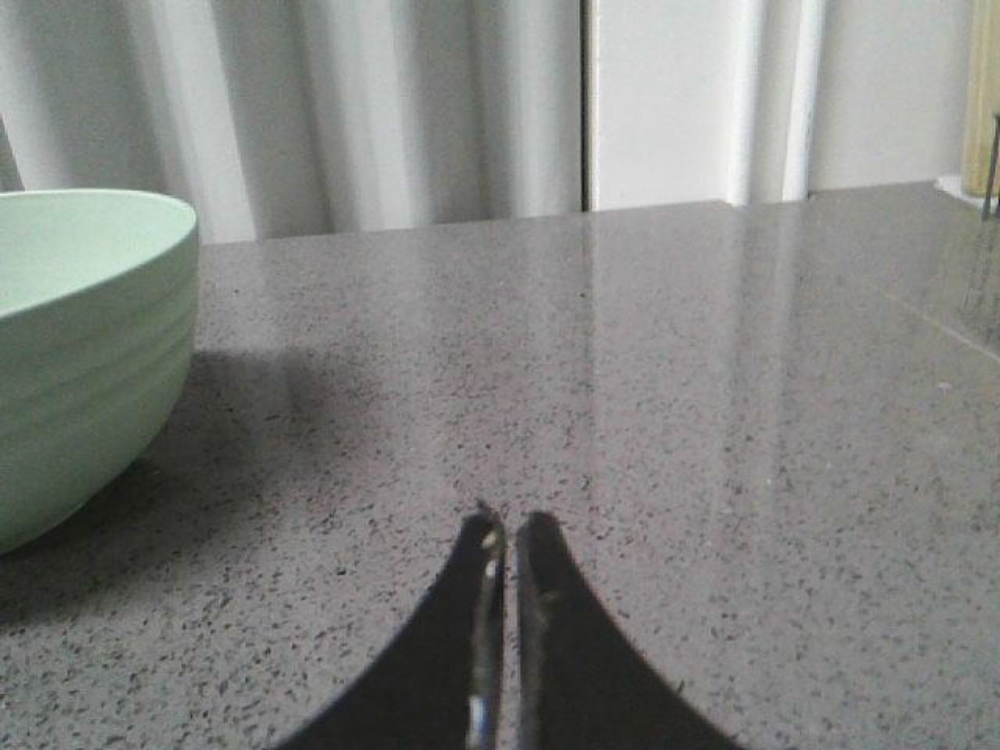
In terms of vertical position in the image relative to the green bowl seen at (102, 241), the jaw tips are further down.
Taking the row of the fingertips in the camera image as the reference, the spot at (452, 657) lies below it.
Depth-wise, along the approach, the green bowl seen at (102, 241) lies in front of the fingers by 24.0 centimeters.
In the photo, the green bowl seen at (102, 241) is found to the left of the gripper.
